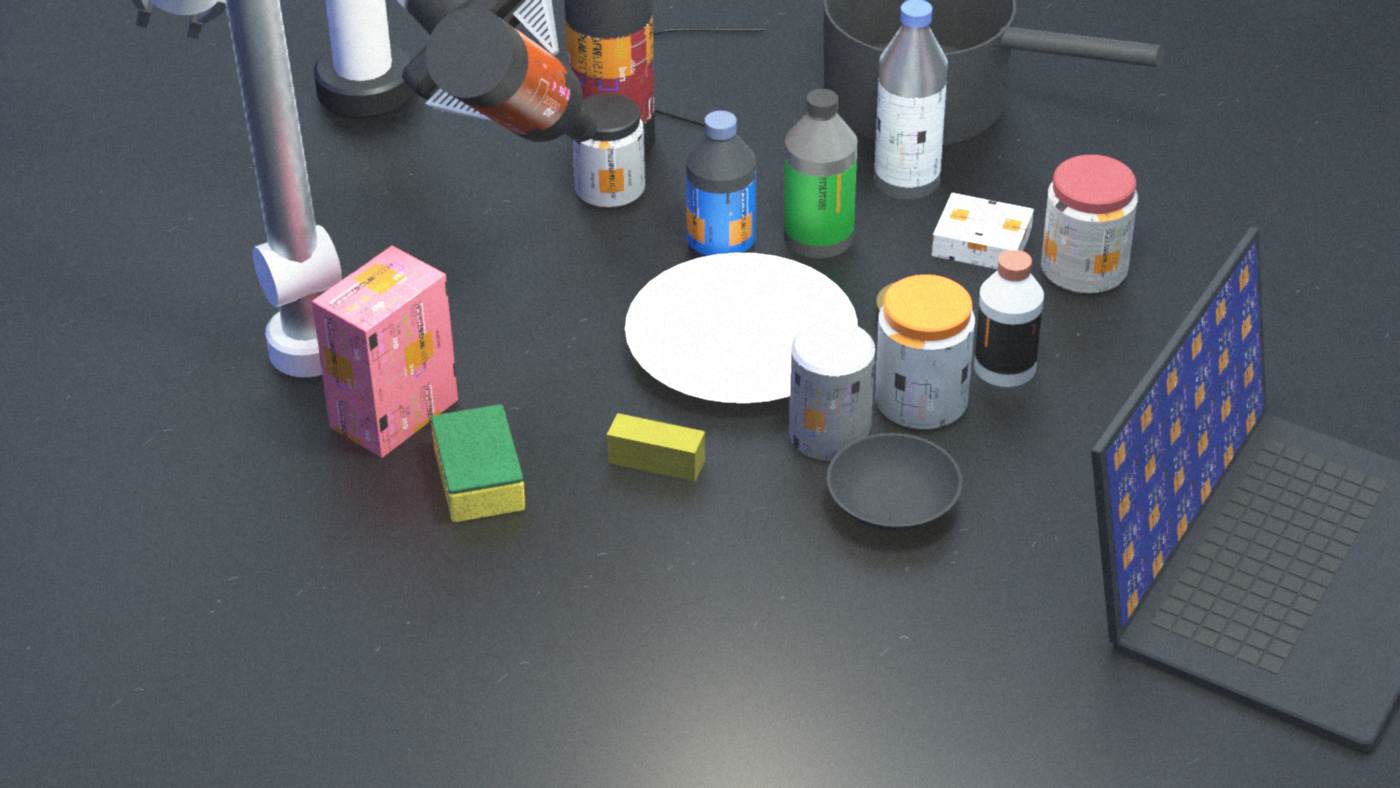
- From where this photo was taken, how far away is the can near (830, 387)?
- approximately 2.19 m
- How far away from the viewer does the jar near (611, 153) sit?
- approximately 2.48 m
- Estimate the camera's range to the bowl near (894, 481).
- approximately 2.23 m
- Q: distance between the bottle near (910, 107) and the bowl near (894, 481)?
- approximately 0.43 m
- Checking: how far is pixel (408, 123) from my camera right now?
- approximately 2.65 m
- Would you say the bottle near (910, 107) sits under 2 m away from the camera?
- no
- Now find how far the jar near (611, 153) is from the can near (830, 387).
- approximately 0.43 m
